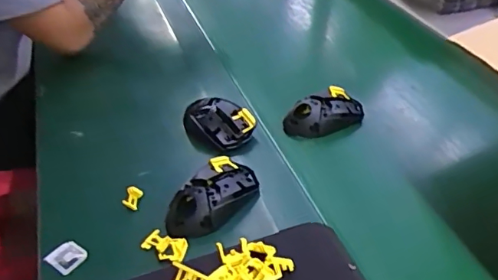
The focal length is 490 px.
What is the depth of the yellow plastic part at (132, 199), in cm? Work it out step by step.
Endpoints: (137, 187), (128, 208)
True size ≈ 2.7 cm
Apparent size = sqrt((137 - 128)^2 + (208 - 187)^2) = 23 px
Distance from the camera = focal length * true size / apparent size = 490 * 2.7 / 23 = 57.5 cm
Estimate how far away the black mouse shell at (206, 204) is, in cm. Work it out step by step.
Endpoints: (169, 235), (246, 166)
True size ≈ 11.6 cm
Apparent size = sqrt((246 - 169)^2 + (235 - 166)^2) = 103 px
Distance from the camera = focal length * true size / apparent size = 490 * 11.6 / 103 = 55.2 cm
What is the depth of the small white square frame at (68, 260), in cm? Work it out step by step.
Endpoints: (53, 267), (80, 245)
True size ≈ 3.6 cm
Apparent size = sqrt((80 - 53)^2 + (267 - 245)^2) = 35 px
Distance from the camera = focal length * true size / apparent size = 490 * 3.6 / 35 = 50.4 cm
